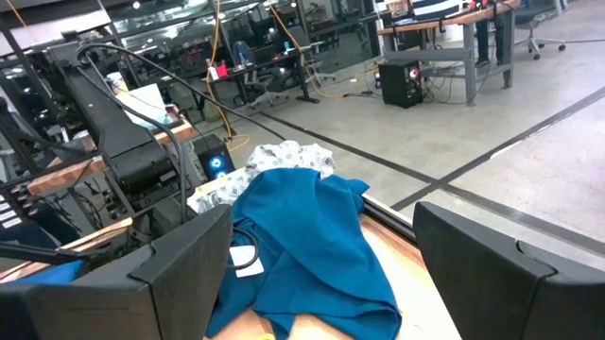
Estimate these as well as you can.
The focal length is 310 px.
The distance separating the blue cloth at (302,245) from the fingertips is 14 in.
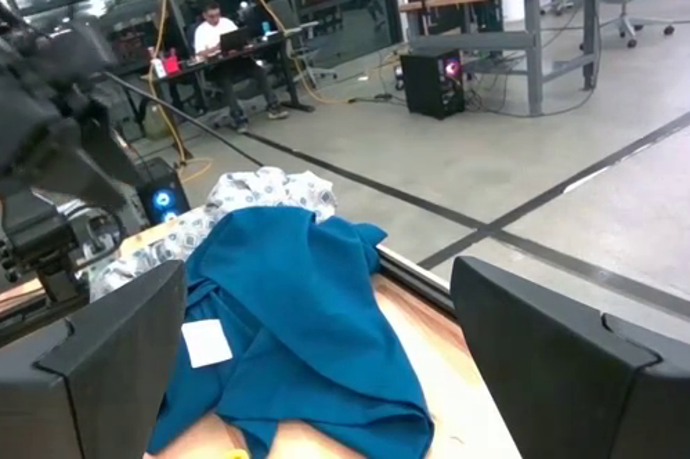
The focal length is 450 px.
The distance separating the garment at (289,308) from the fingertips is 14 in.
